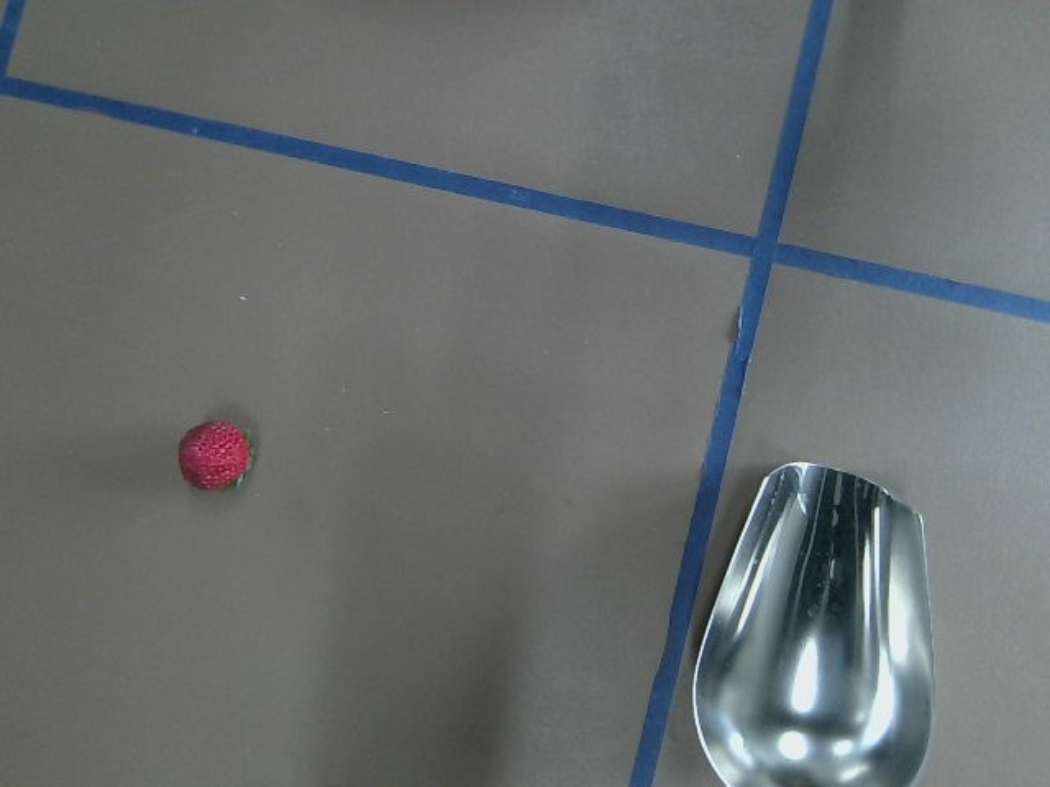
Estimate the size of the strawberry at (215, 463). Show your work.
Actual size ≈ 3.0 cm
Edges: (215, 422), (215, 487)
Apparent size = 487 − 422 = 65 px
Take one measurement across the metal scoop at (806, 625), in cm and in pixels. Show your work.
Actual size ≈ 9.4 cm
Edges: (707, 625), (929, 625)
Apparent size = 929 − 707 = 222 px
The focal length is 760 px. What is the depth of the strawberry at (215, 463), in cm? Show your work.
Depth = focal length × actual size ÷ apparent size = 760 × 3.0 ÷ 65 = 35.1 cm
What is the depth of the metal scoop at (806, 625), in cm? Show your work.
Depth = focal length × actual size ÷ apparent size = 760 × 9.4 ÷ 222 = 32.2 cm
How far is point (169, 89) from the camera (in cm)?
38.3
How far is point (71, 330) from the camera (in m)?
0.377
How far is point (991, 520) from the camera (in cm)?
34.7
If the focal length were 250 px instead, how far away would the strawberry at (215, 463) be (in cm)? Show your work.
Depth = focal length × actual size ÷ apparent size = 250 × 3.0 ÷ 65 = 11.5 cm
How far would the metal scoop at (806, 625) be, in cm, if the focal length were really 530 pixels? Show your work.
Depth = focal length × actual size ÷ apparent size = 530 × 9.4 ÷ 222 = 22.4 cm
